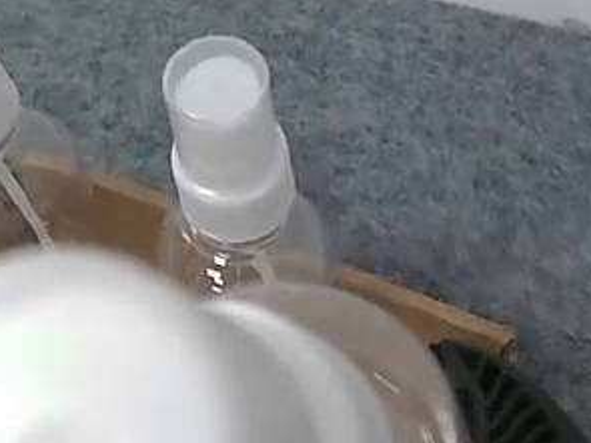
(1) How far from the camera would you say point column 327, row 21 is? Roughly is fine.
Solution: 15 inches
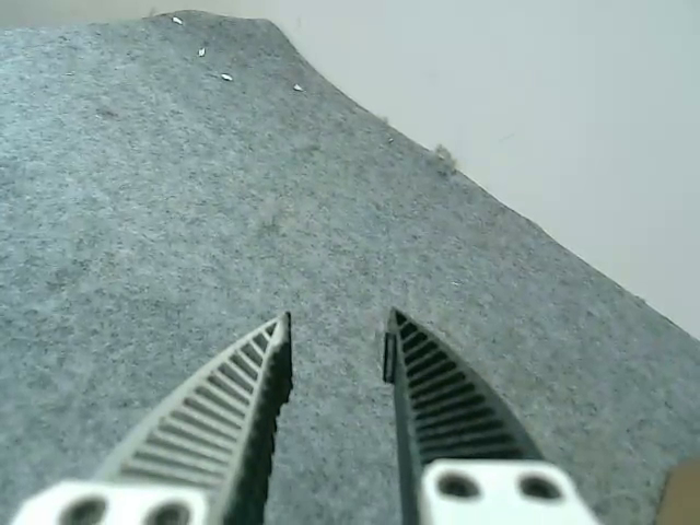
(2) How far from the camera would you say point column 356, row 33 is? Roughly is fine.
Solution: 18 inches
